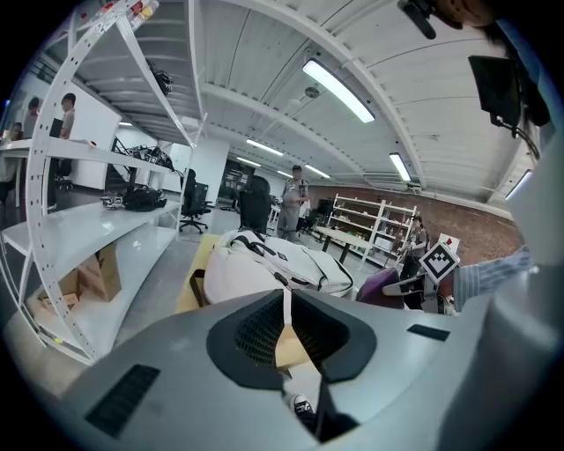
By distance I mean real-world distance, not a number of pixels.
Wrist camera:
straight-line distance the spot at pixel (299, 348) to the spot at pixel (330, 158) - 4.856 m
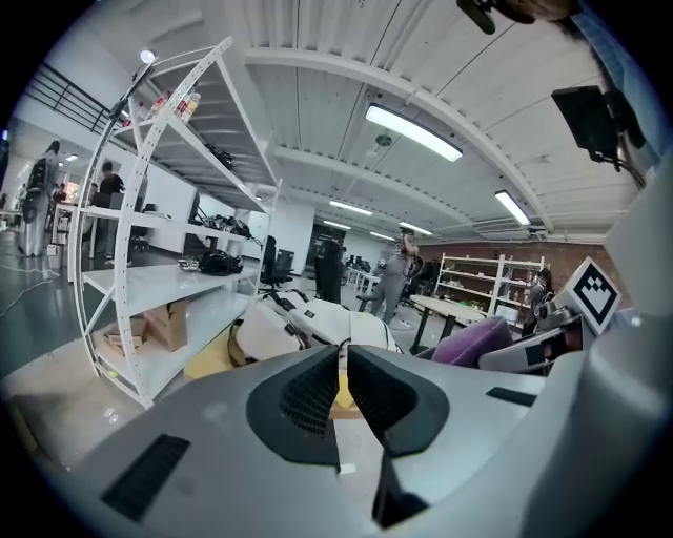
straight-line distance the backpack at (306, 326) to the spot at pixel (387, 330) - 0.288 m
